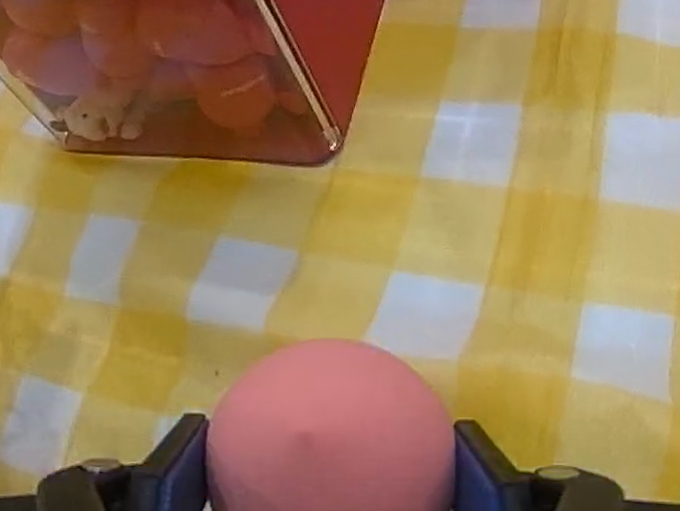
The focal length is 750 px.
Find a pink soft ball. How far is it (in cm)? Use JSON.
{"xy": [330, 454], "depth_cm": 12.3}
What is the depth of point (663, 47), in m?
0.21
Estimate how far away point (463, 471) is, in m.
0.13
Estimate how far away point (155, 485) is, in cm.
11.3
